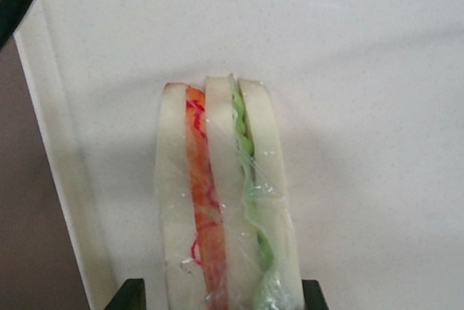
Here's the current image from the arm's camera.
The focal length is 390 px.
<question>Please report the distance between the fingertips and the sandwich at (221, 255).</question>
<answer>The sandwich at (221, 255) is located 39 mm from the end effector's fingertips.</answer>
